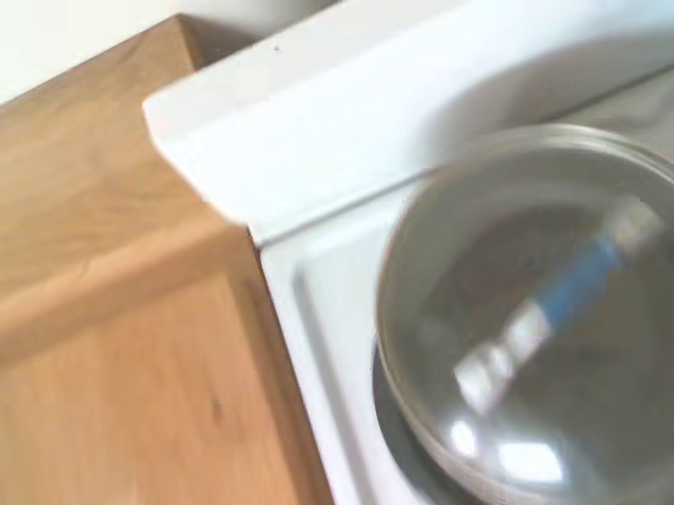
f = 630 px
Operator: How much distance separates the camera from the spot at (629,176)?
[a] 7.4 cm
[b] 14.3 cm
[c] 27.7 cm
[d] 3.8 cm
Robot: c
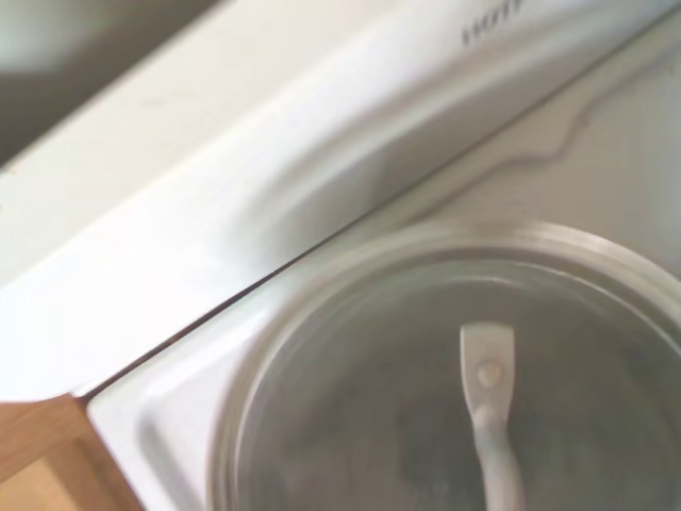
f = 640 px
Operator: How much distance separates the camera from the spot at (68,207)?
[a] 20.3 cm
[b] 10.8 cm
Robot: a
